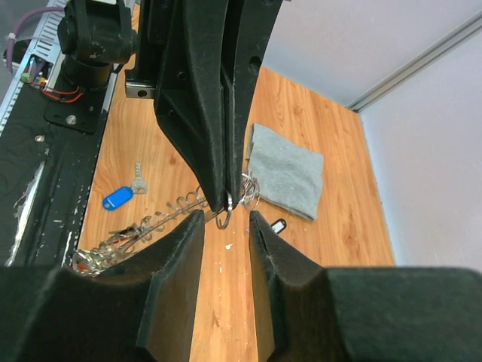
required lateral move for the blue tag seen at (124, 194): left
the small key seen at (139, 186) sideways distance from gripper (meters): left: 0.146
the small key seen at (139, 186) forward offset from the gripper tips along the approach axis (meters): 0.201
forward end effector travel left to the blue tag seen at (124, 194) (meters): 0.179
